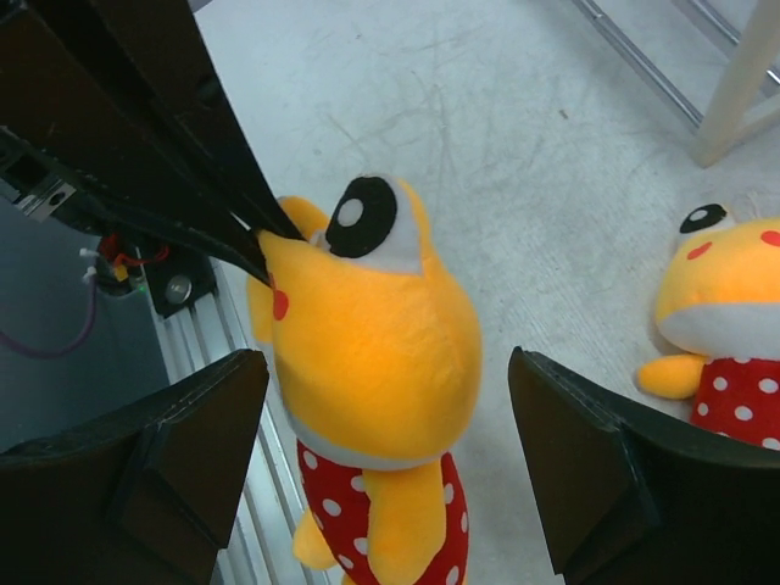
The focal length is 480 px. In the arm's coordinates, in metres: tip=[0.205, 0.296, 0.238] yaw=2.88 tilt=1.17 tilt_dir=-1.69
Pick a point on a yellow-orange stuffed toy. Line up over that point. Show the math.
Yellow-orange stuffed toy: pixel (367, 323)
Spot straight below the gripper: (377, 351)
Error right in the image: about 0.002 m
Error up in the image: about 0.006 m
Image right, in the arm's axes = (cos(yaw), sin(yaw)) = (cos(2.88), sin(2.88)) = (-0.966, 0.259)
Image up, in the arm's axes = (-sin(yaw), cos(yaw)) = (-0.259, -0.966)
Move = error right * image right + error up * image up = 0.002 * (-0.966, 0.259) + 0.006 * (-0.259, -0.966) = (-0.003, -0.005) m
Target = tip + move = (0.205, 0.296) + (-0.003, -0.005) = (0.202, 0.291) m
Distance to move = sqrt((-0.003)^2 + (-0.005)^2) = 0.006 m
Lined up before moving (within 0.02 m)? 0.006 < 0.02, so yes
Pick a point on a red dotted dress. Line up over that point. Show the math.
Red dotted dress: pixel (334, 488)
Spot straight below the gripper: (377, 351)
Error right in the image: about -0.030 m
Error up in the image: about -0.044 m
Image right, in the arm's axes = (cos(yaw), sin(yaw)) = (cos(2.88), sin(2.88)) = (-0.966, 0.259)
Image up, in the arm's axes = (-sin(yaw), cos(yaw)) = (-0.259, -0.966)
Move = error right * image right + error up * image up = -0.030 * (-0.966, 0.259) + (-0.044) * (-0.259, -0.966) = (0.040, 0.035) m
Target = tip + move = (0.205, 0.296) + (0.040, 0.035) = (0.245, 0.331) m
Distance to move = sqrt(0.040^2 + 0.035^2) = 0.053 m
Lined up before moving (within 0.02 m)? 0.053 >= 0.02, so no
